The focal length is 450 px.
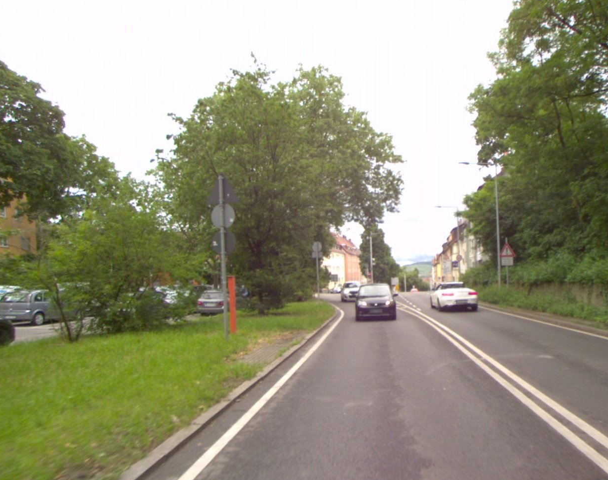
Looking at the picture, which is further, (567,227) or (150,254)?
(567,227)

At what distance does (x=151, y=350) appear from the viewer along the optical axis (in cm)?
1005

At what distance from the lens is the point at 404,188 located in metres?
35.7

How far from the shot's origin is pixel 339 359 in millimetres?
9570

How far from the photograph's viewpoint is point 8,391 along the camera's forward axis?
296 inches

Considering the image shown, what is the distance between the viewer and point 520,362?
7.74 metres

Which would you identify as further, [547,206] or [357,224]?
[357,224]

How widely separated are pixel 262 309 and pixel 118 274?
612 centimetres

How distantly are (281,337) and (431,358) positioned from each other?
538 cm

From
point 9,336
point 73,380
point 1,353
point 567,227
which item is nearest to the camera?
point 73,380

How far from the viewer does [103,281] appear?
13.4 m

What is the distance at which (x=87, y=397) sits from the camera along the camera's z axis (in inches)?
263

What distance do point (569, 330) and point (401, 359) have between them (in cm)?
623

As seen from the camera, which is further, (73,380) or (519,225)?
(519,225)

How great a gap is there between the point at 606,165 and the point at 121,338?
54.5 ft

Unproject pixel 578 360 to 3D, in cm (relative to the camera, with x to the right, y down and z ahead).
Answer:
(516, 222, 750)

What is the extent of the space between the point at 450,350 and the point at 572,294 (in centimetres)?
975

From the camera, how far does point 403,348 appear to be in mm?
10201

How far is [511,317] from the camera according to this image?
52.4 feet

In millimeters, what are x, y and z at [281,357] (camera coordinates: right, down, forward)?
(-385, 2532, 9738)

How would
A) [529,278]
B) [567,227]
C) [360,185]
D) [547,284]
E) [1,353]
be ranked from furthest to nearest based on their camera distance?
[360,185] → [567,227] → [529,278] → [547,284] → [1,353]

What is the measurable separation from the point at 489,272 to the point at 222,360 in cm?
2618

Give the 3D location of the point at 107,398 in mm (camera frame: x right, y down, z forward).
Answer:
(-2603, 2199, 6611)
